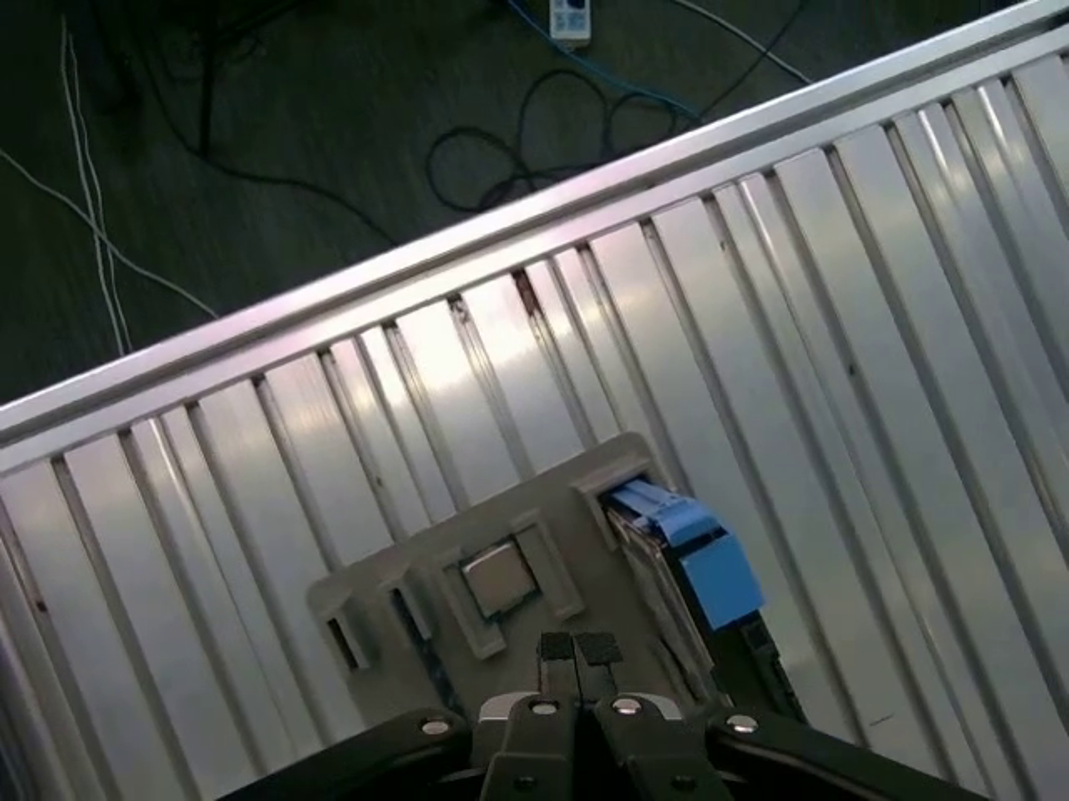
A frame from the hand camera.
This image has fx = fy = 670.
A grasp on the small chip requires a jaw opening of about 3 centimetres.
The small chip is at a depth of 36 centimetres.
